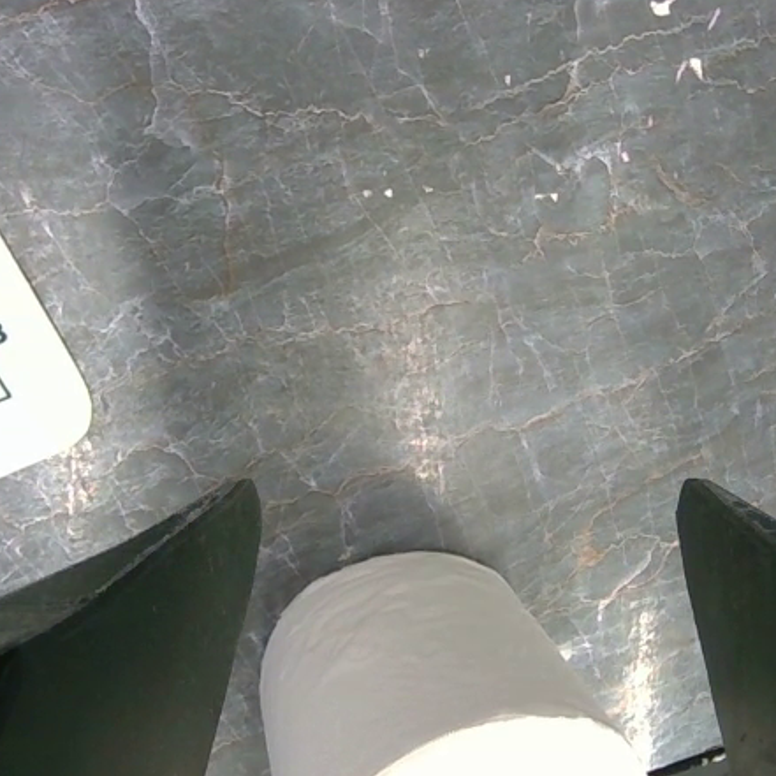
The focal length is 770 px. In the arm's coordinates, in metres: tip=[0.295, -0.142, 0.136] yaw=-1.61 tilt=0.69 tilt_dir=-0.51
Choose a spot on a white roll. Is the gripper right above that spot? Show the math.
White roll: at (437, 724)
Going straight down, the gripper lands at: (341, 361)
Error right in the picture ≈ 0.004 m
Error up in the picture ≈ -0.082 m
Picture right, in the arm's axes = (cos(yaw), sin(yaw)) = (cos(-1.61), sin(-1.61)) = (-0.039, -0.999)
Picture up, in the arm's axes = (-sin(yaw), cos(yaw)) = (0.999, -0.039)
Move = error right * picture right + error up * picture up = 0.004 * (-0.039, -0.999) + (-0.082) * (0.999, -0.039) = (-0.082, -0.001) m
Target = tip + move = (0.295, -0.142) + (-0.082, -0.001) = (0.213, -0.143) m
Length of the move = sqrt((-0.082)^2 + (-0.001)^2) = 0.082 m
Lined up (within 0.02 m)? 0.082 >= 0.02, so no
